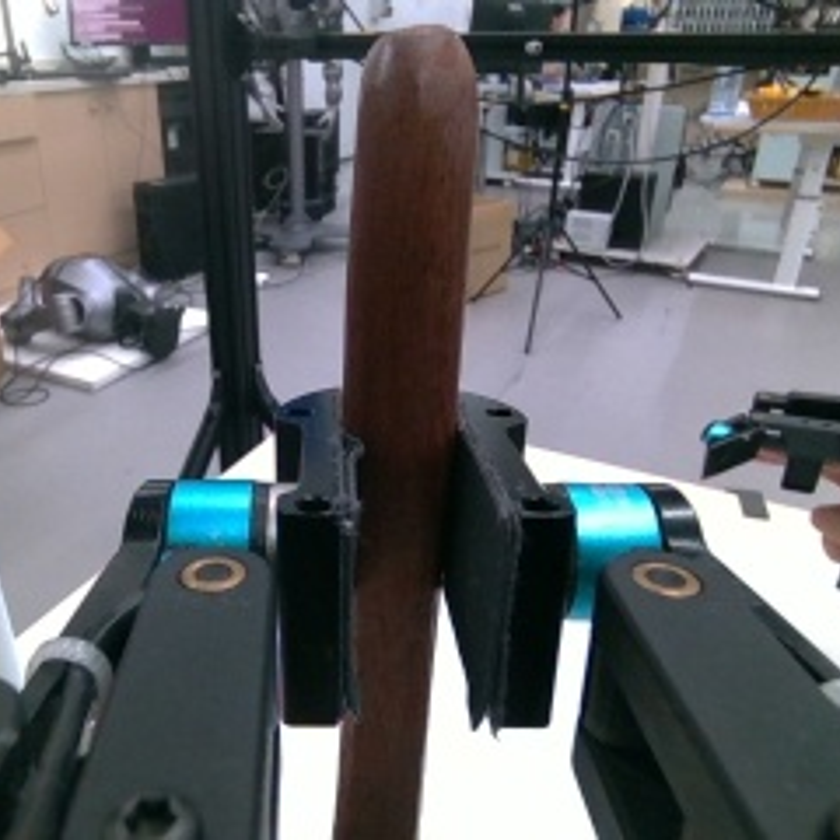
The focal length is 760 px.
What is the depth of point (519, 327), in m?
2.82
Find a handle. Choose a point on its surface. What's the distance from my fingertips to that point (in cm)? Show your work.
Where the fingertips would meet: pixel (383, 468), depth ≈ 11.4 cm
Handle: pixel (425, 316), depth ≈ 9.1 cm
Forward = object depth - fingertip depth = 9.1 - 11.4 = -2.3 cm
Right of the fingertips ≈ 0.3 cm
Down from the fingertips ≈ -2.0 cm
Total distance = √(forward² + right² + down²) = √((-2.3)² + 0.3² + (-2.0)²) = 3.1 cm
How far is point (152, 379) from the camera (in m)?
2.42
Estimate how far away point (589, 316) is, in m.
2.92
